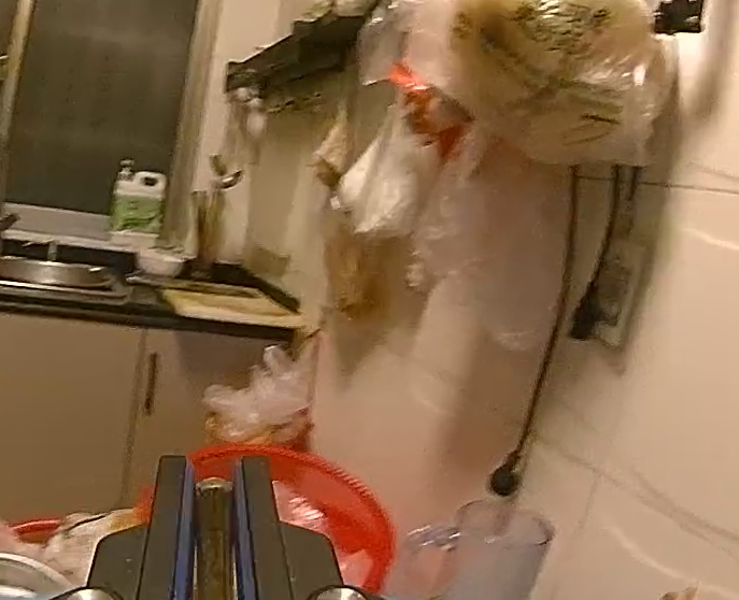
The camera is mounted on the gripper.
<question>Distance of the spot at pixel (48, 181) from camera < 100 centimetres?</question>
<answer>no</answer>
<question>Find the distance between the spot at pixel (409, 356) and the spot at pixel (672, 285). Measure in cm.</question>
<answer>roughly 50.4 centimetres</answer>
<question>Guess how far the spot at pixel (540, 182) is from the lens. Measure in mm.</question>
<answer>roughly 715 millimetres</answer>
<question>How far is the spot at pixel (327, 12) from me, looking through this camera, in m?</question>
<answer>roughly 1.170 metres</answer>
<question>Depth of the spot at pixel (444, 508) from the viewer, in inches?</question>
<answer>roughly 34.7 inches</answer>
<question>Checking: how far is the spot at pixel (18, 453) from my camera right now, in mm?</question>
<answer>roughly 1273 millimetres</answer>
